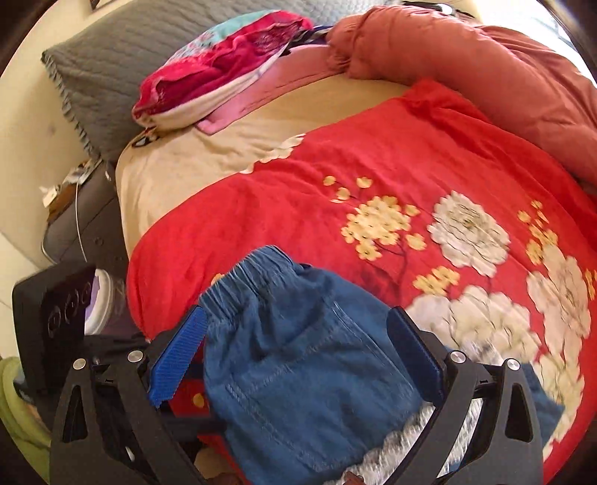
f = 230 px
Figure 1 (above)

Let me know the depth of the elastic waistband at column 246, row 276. Approximately 6.5 in
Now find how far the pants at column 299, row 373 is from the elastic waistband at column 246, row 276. Approximately 3.2 in
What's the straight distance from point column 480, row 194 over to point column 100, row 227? Approximately 39.6 in
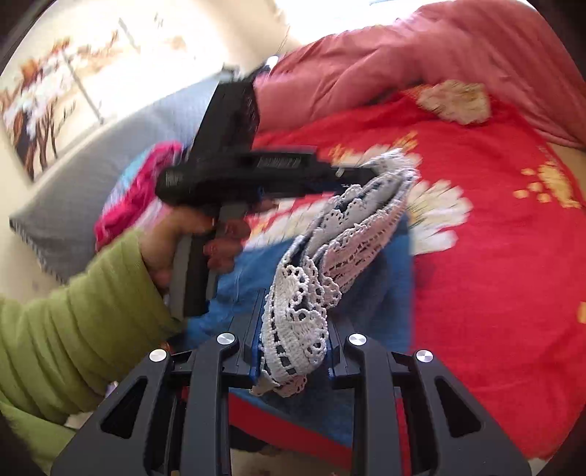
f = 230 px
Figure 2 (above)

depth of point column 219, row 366 Approximately 2.5 in
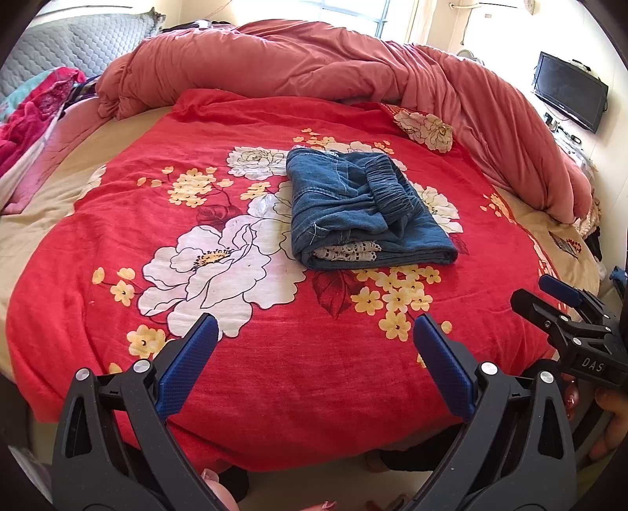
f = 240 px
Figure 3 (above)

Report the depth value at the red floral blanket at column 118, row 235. Approximately 7.5 in
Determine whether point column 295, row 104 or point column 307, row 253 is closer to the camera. Point column 307, row 253
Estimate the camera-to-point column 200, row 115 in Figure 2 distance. Approximately 51.9 in
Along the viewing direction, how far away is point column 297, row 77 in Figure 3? Approximately 19.7 in
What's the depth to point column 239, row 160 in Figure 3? Approximately 13.6 in
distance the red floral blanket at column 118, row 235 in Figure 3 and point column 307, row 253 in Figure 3 Approximately 7.9 in
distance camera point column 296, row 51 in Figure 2 Approximately 23.2 in
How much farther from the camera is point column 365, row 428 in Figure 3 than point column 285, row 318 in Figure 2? 2.1 in
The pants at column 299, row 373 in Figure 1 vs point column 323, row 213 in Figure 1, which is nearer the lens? The pants at column 299, row 373 in Figure 1
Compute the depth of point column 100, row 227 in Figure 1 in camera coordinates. Approximately 23.0 in
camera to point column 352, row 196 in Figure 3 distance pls Approximately 9.2 in
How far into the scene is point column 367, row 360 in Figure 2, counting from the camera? Approximately 2.6 in
